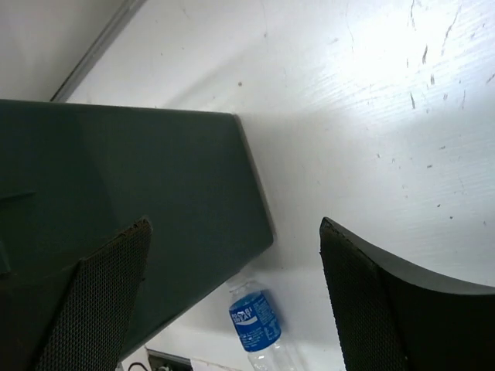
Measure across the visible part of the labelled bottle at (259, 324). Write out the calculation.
True span ≈ 6.4 cm
Opposite edges: (237, 334), (276, 318)
Span in the image = √((276 − 237)² + (334 − 318)²) = 42 px
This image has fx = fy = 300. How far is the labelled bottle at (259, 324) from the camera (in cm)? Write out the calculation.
Distance from the camera = focal length × true span ÷ span in the image = 300 × 6.4 ÷ 42 = 45.7 cm
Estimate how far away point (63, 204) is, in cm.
23.0
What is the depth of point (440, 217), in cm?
31.3
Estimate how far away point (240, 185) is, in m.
0.414
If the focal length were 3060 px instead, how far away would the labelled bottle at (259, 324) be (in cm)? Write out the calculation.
Distance from the camera = focal length × true span ÷ span in the image = 3060 × 6.4 ÷ 42 = 466.3 cm
